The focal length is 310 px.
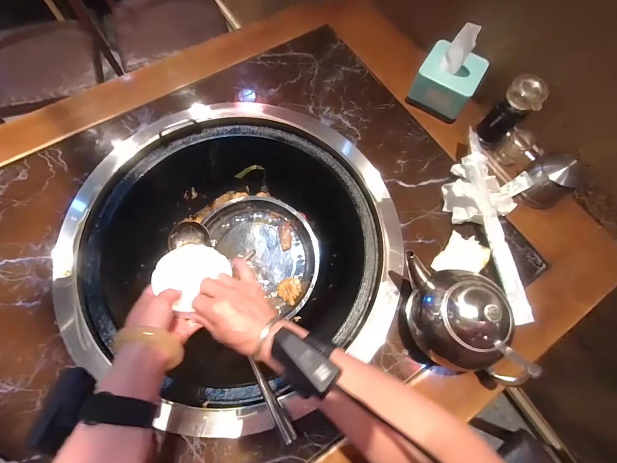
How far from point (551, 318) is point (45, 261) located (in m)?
0.88

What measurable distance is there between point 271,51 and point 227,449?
774 millimetres

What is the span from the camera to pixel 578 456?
106.7 centimetres

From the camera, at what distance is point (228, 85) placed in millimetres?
653

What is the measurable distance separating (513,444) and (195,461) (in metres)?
0.81

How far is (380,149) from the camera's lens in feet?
2.07

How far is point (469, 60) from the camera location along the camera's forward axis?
23.96 inches

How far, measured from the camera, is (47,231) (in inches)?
20.99

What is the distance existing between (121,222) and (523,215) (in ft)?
2.52

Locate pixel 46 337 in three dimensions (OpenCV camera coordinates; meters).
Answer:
(-0.406, 0.164, 0.476)

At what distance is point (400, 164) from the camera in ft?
2.03

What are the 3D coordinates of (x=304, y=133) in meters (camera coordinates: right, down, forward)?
(-0.009, -0.206, 0.644)

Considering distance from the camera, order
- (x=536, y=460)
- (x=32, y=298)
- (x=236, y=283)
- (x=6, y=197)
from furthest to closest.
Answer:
(x=536, y=460)
(x=6, y=197)
(x=32, y=298)
(x=236, y=283)

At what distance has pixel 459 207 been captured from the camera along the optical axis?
555 mm

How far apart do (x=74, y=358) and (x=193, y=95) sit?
1.717ft

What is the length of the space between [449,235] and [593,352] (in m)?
0.65

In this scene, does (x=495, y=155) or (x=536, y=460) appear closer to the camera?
(x=495, y=155)

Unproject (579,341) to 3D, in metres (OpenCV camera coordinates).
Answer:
(0.762, 0.311, 0.864)

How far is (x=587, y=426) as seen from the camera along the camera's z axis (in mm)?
952

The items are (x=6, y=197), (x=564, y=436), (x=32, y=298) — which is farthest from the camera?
(x=564, y=436)

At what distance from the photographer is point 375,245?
0.56 m

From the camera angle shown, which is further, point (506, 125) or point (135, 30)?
point (135, 30)

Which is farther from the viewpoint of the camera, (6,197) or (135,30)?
(135,30)
